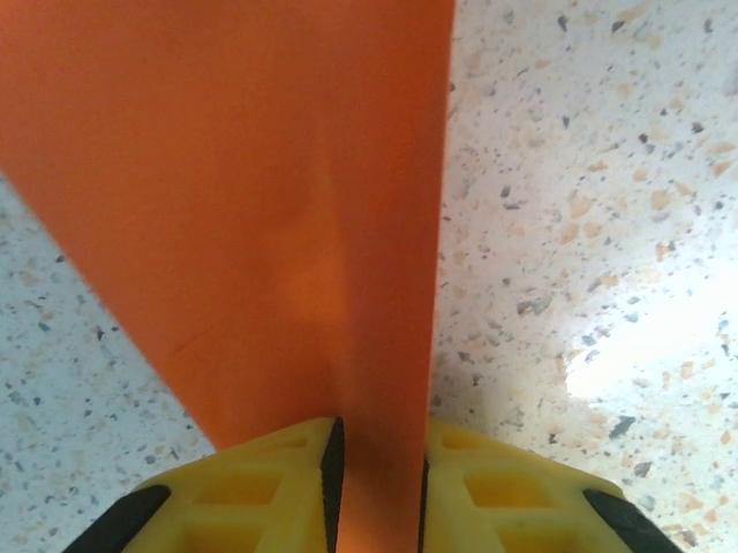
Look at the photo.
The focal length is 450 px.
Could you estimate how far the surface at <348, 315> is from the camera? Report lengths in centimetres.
~8.9 cm
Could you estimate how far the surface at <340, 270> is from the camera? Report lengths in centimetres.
~8.8 cm
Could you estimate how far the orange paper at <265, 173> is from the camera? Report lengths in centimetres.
~8.9 cm
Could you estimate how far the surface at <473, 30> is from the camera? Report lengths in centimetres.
~8.1 cm
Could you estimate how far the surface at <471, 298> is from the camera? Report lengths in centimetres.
~8.7 cm
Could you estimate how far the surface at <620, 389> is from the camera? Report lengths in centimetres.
~8.4 cm
